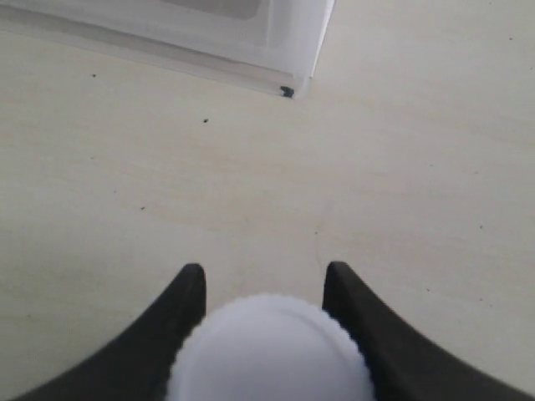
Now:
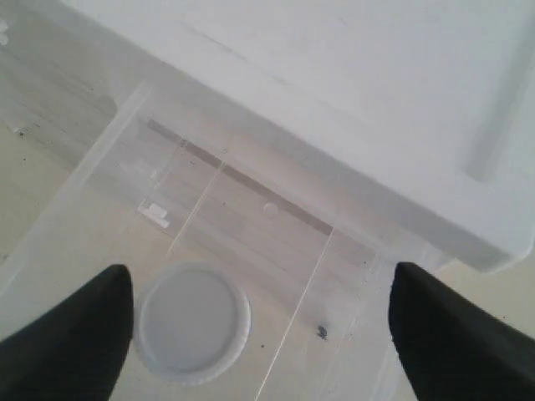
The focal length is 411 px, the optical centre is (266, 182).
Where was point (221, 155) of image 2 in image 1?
out of view
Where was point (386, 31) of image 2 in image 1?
out of view
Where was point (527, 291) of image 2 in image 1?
[519, 23]
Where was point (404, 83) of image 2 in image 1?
out of view
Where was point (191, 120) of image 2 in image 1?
out of view
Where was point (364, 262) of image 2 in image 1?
out of view
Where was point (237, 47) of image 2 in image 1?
out of view
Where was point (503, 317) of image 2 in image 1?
[505, 47]
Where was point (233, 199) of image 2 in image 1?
out of view
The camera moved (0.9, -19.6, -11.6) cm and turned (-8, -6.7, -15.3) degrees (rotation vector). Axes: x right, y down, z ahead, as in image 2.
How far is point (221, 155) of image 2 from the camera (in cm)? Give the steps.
In image 1: out of view, so can't triangulate
Depth ≈ 23.0 cm
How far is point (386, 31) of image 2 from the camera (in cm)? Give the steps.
In image 1: out of view, so can't triangulate
Depth ≈ 16.6 cm
